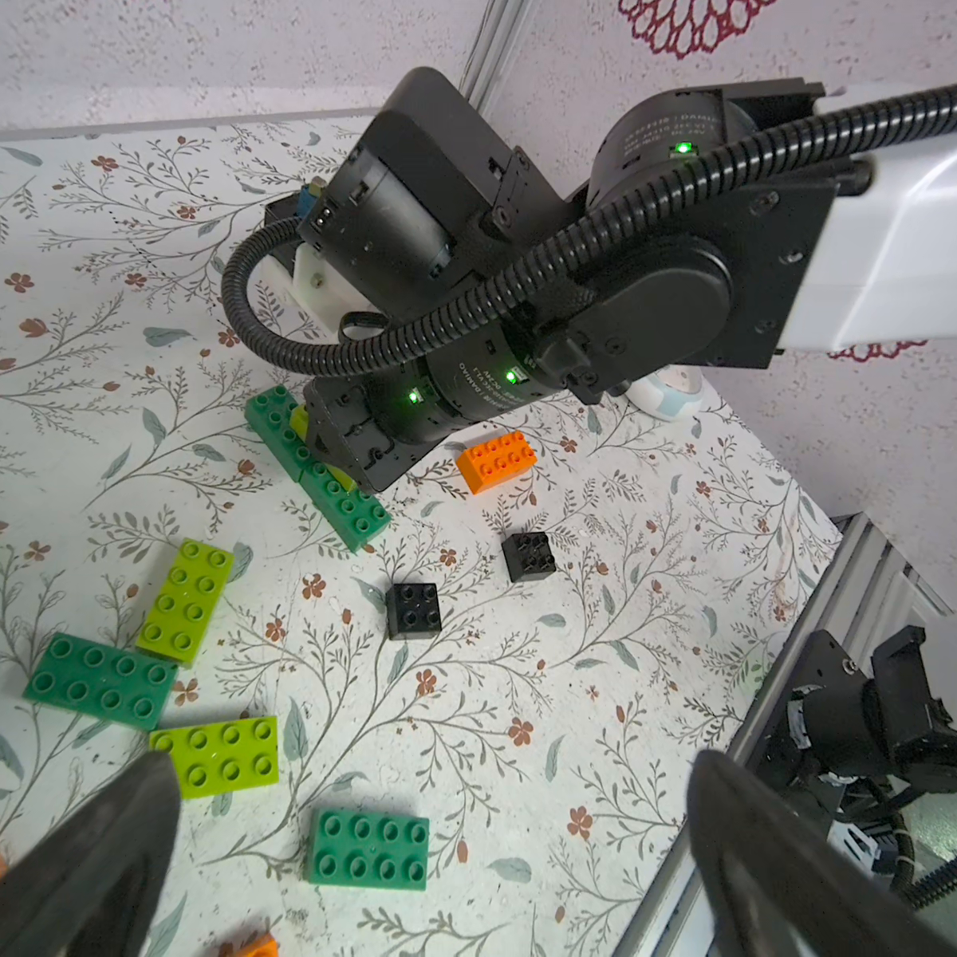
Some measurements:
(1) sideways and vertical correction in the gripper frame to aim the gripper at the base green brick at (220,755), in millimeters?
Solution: left by 116 mm and down by 165 mm
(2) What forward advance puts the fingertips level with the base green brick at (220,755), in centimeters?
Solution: 12.7 cm
